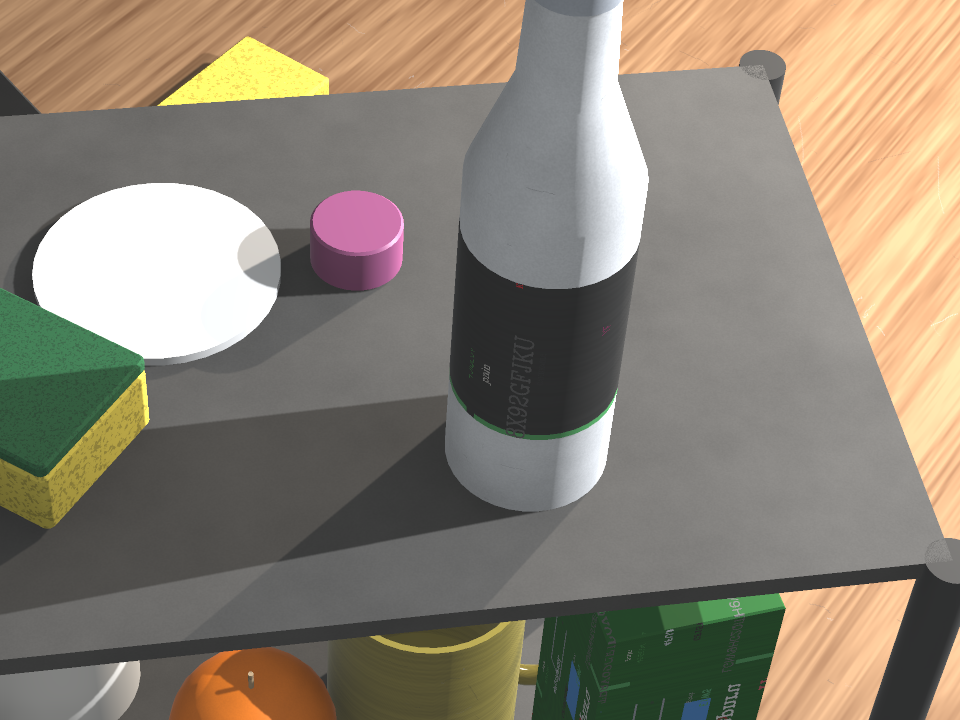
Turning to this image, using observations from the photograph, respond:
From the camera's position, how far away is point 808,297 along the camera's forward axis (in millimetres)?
869

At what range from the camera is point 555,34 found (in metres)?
0.648

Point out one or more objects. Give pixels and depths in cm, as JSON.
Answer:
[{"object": "coaster", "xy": [160, 270], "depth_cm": 85.4}]

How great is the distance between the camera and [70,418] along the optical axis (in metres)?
0.761

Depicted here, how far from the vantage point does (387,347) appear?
839 mm

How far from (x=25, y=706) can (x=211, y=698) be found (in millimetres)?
100

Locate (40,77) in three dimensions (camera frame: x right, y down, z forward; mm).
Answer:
(-278, -179, 1389)

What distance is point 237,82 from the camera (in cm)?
135.6

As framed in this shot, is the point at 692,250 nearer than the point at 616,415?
No

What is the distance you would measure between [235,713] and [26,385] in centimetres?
26.9

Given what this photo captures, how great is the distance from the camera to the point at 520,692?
3.567ft

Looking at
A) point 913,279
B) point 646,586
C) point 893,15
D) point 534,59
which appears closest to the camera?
point 534,59

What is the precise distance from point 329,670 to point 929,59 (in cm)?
65.4

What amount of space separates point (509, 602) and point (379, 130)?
0.247 meters

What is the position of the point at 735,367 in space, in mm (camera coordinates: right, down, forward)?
(98, 3, 842)

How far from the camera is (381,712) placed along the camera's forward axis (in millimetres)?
1004

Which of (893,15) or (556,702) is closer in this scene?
(556,702)

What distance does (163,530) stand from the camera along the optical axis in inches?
30.50
